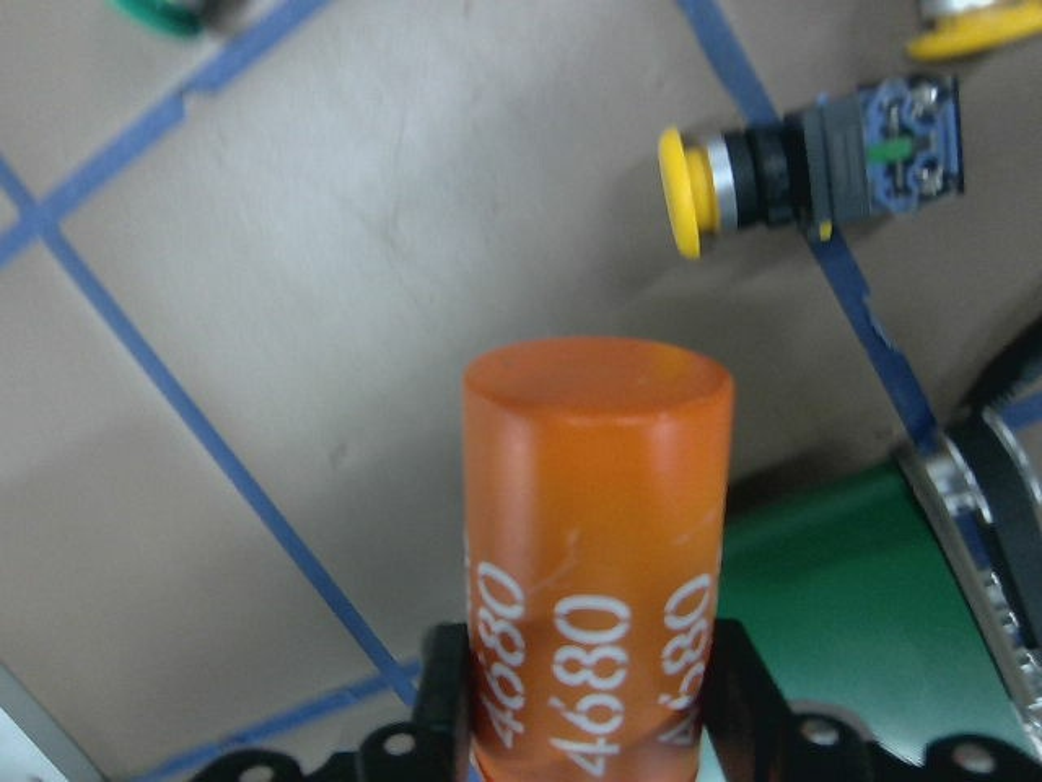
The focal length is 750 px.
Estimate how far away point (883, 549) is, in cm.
19.9
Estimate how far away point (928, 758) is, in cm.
10.1
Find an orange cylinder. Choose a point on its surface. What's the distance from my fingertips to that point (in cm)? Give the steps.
Where the fingertips would meet: at (584, 665), depth: about 16.0 cm
Orange cylinder: at (595, 554), depth: about 11.0 cm
Forward = object depth - fingertip depth = 11.0 - 16.0 = -5.0 cm
Right of the fingertips: about -0.2 cm
Down from the fingertips: about -3.4 cm
Total distance = sqrt(forward^2 + right^2 + down^2) = sqrt((-5.0)^2 + (-0.2)^2 + (-3.4)^2) = 6.0 cm
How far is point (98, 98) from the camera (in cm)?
26.4
